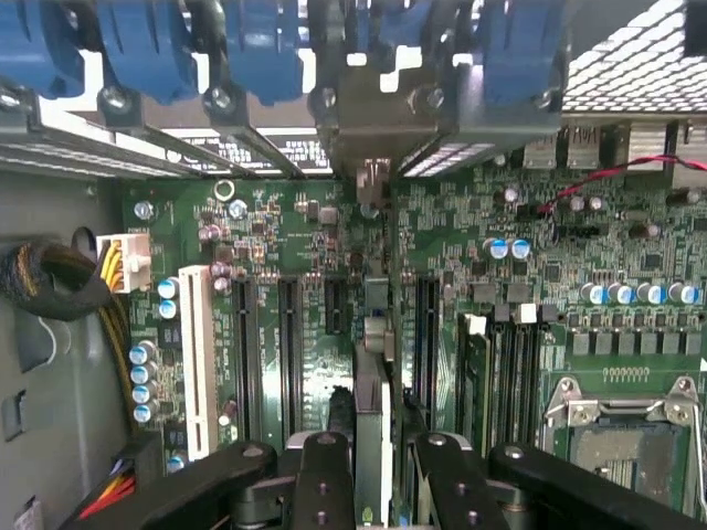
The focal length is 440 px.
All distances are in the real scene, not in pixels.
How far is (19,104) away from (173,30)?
0.038 metres

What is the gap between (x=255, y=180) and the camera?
19.1 cm

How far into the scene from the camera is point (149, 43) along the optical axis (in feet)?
0.218

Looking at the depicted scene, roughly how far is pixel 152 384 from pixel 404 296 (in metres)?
0.122

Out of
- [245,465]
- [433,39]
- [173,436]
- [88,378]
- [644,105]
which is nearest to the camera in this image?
[433,39]

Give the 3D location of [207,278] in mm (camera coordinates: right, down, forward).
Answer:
(-63, 4, 189)

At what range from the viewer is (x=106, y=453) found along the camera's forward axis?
0.619 feet

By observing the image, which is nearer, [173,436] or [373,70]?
[373,70]

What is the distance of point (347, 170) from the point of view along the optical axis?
0.559ft

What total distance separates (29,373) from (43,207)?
58 millimetres

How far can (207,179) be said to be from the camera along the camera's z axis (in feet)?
0.626

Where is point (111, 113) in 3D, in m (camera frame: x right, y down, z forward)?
(-0.046, -0.030, 0.082)

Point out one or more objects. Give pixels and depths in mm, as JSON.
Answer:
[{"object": "motherboard", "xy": [277, 232], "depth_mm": 193}, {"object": "gpu", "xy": [375, 431], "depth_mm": 126}]

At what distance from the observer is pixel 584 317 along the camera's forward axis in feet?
0.650

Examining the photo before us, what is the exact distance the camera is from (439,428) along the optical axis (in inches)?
7.90

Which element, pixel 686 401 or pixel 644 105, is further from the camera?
pixel 686 401

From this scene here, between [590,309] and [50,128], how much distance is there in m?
0.208

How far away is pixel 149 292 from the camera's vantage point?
0.639 feet
